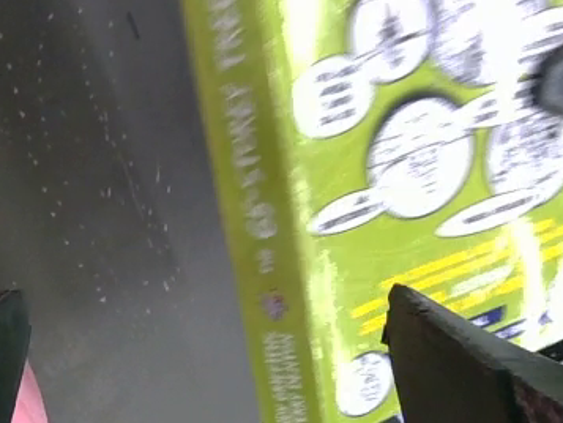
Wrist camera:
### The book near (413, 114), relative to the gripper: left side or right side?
To line up with the book near (413, 114), the gripper must shift right.

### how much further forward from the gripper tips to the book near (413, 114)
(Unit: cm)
Along where the gripper points, the separation between its tips and the book near (413, 114) is 6.0 cm.

